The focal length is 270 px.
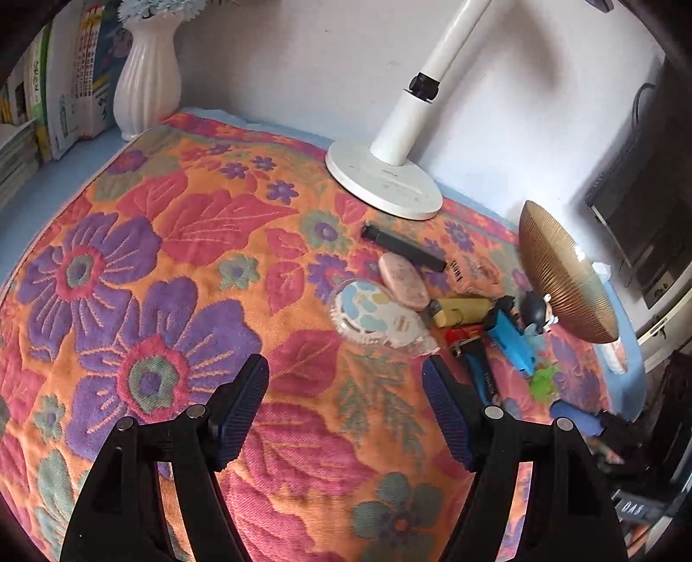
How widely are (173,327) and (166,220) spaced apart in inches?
3.41

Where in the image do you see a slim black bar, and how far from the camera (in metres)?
[403, 247], 0.221 metres

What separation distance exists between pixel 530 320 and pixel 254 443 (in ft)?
0.934

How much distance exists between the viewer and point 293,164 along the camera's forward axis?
25.3 cm

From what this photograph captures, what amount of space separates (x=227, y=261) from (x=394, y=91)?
1.117 feet

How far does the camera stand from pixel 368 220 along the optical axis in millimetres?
246

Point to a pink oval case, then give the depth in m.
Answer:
(403,282), 0.195 m

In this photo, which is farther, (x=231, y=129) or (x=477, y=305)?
(x=231, y=129)

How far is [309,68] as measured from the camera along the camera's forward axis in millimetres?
280

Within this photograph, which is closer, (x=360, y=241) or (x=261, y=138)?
(x=360, y=241)

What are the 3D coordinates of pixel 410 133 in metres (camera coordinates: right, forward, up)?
(0.083, 0.281, 0.192)

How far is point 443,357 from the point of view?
180 mm

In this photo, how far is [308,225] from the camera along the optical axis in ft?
0.689

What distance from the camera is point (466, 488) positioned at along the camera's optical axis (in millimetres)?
122

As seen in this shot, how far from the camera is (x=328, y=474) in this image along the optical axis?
0.109m

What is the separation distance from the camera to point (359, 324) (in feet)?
0.504

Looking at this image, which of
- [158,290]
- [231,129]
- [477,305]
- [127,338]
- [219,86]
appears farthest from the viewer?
[219,86]

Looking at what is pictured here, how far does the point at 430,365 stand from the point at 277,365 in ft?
0.260

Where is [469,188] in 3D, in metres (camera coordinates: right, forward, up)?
(0.234, 0.425, 0.186)

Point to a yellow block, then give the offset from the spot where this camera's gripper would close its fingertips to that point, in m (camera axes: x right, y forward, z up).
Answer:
(462, 311), offset (0.098, 0.071, 0.016)
